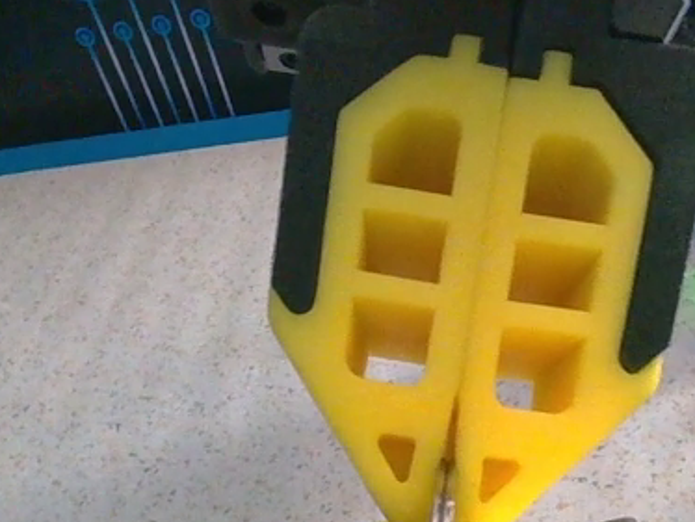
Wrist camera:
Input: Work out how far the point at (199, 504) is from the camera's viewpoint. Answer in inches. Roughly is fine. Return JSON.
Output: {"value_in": 15}
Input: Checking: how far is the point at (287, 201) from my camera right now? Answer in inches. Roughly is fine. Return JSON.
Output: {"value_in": 4}
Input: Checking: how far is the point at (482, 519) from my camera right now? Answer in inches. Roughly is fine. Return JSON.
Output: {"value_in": 4}
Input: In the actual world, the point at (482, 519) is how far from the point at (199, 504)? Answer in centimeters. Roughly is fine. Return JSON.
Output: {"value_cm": 31}
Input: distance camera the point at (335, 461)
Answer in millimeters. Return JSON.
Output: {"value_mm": 374}
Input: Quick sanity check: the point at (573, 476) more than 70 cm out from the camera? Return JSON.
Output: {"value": false}
